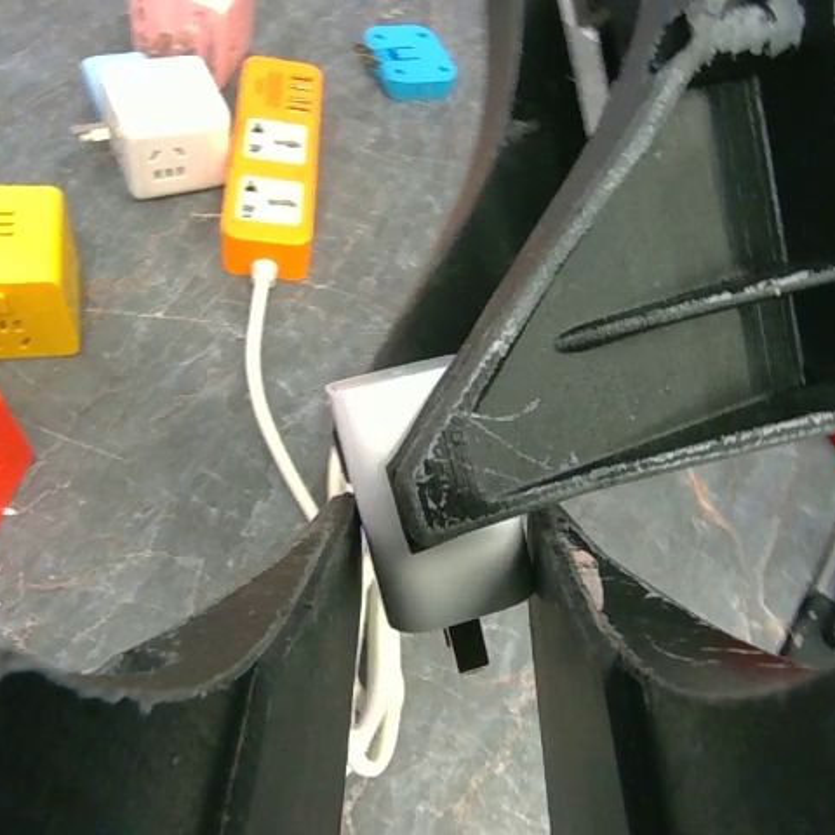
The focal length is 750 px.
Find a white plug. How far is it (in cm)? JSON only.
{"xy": [169, 126], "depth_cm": 40.4}
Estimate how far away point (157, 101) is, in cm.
40.5
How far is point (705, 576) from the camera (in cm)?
40.7
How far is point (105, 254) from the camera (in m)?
0.41
